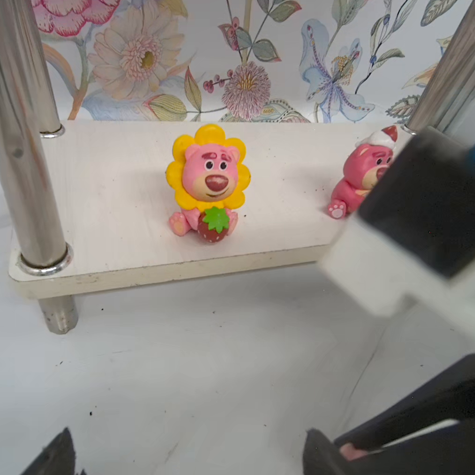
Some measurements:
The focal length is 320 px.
the yellow-maned pink toy measured width:
5.4 cm
estimated 3D distance, the pink plastic pig at pixel (368, 162) to the yellow-maned pink toy at pixel (209, 177):
13.2 cm
less depth (the pink plastic pig at pixel (368, 162) vs the yellow-maned pink toy):
the yellow-maned pink toy
